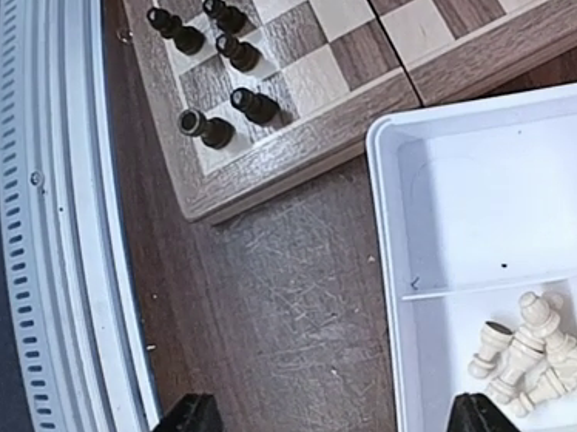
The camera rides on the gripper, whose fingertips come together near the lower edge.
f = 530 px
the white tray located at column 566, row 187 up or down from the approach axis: down
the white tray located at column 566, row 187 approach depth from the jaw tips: 14.9 cm
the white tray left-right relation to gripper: right
